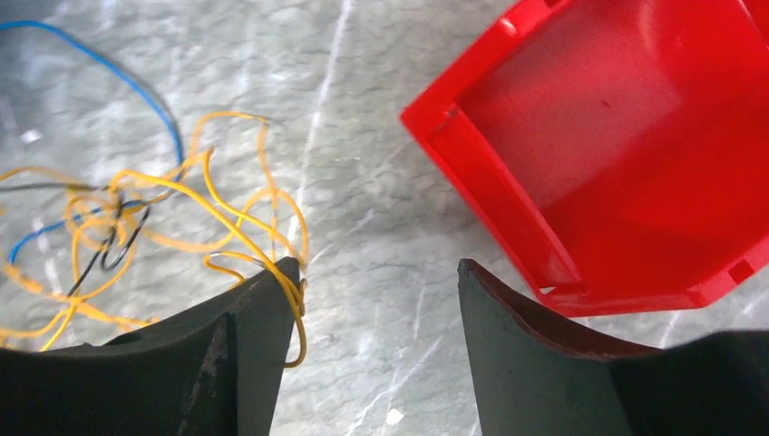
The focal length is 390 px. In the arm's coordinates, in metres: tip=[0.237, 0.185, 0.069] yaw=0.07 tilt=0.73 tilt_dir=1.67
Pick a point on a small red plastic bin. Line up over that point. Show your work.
Small red plastic bin: at (588, 124)
Going straight down, the gripper lands at: (384, 234)
Error right in the picture ≈ 0.104 m
Error up in the picture ≈ 0.057 m
Picture right, in the arm's axes = (cos(yaw), sin(yaw)) = (cos(0.07), sin(0.07)) = (0.998, 0.070)
Picture up, in the arm's axes = (-sin(yaw), cos(yaw)) = (-0.070, 0.998)
Move = error right × picture right + error up × picture up = 0.104 × (0.998, 0.070) + 0.057 × (-0.070, 0.998) = (0.100, 0.064) m
New position = tip + move = (0.237, 0.185) + (0.100, 0.064) = (0.337, 0.249) m
Length of the move = √(0.100² + 0.064²) = 0.119 m
Lined up before moving (within 0.02 m)? 0.119 ≥ 0.02, so no
